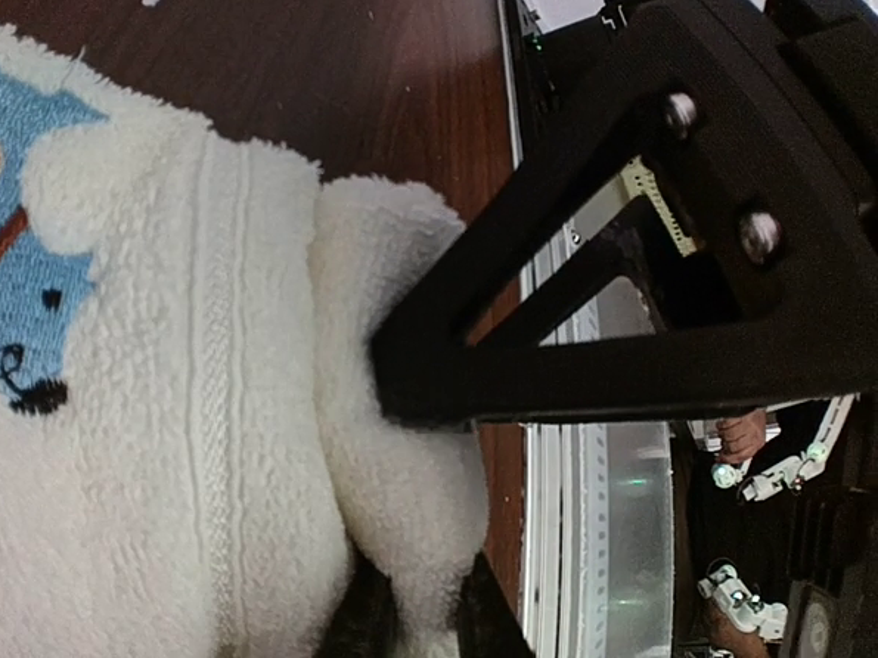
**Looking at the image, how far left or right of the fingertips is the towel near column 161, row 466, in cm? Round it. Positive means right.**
-4

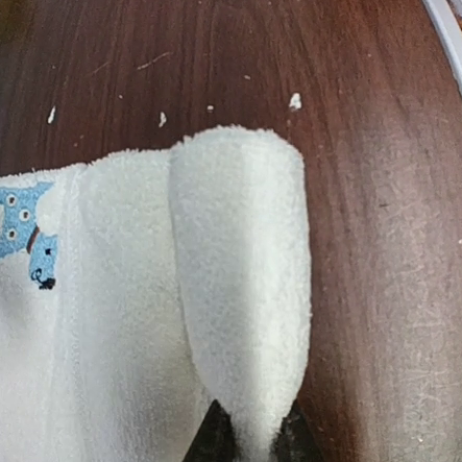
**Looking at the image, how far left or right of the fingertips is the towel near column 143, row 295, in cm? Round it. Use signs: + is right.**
-4

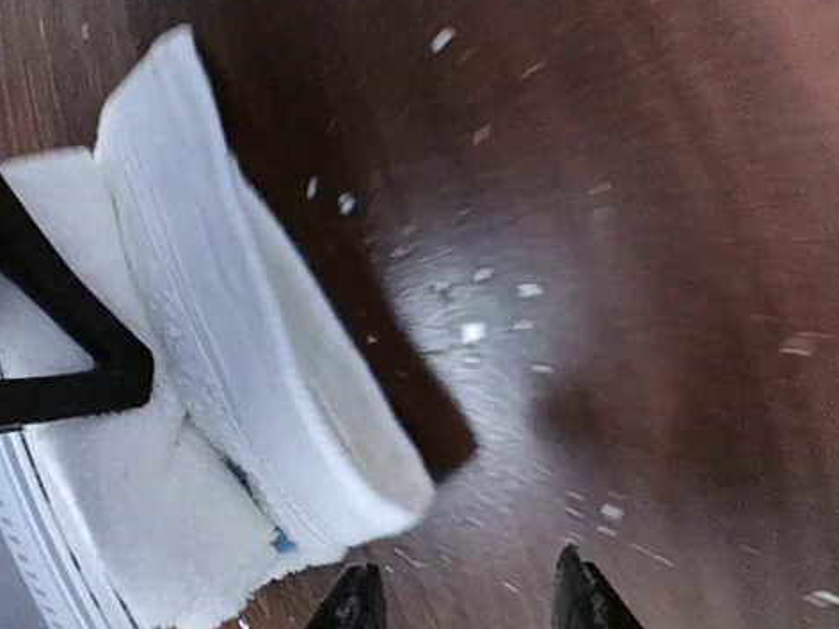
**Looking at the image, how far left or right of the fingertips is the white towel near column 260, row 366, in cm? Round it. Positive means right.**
-5

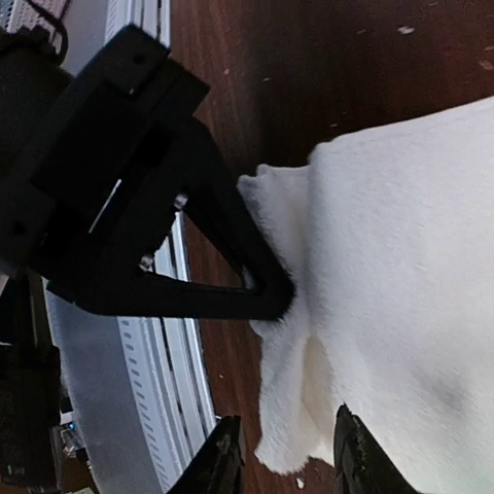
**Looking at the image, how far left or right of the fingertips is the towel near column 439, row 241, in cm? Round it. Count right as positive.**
5

